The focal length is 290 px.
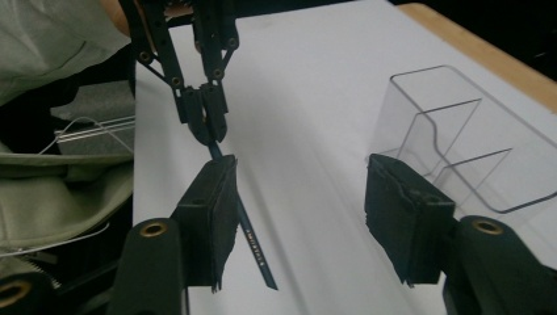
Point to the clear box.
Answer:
(453, 138)

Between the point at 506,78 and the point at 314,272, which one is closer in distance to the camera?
the point at 314,272

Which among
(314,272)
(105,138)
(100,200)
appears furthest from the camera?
(105,138)

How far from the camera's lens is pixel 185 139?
0.332 meters

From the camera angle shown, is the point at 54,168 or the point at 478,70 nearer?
the point at 54,168

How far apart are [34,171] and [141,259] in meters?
0.334

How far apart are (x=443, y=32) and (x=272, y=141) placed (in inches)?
17.19

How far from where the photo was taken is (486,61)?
46.7cm

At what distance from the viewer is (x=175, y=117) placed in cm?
35.7

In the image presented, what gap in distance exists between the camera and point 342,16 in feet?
1.791

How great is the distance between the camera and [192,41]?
0.484 metres

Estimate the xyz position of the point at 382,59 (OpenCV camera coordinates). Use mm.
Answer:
(164, -153, 445)

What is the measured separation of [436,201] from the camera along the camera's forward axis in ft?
0.219

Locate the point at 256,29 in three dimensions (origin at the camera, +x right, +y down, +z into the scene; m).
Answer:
(-0.038, -0.230, 0.512)

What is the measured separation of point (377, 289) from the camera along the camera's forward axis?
22.3cm

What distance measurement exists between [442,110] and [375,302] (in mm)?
156

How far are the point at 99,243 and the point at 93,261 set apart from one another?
0.062 feet

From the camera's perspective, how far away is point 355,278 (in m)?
0.229
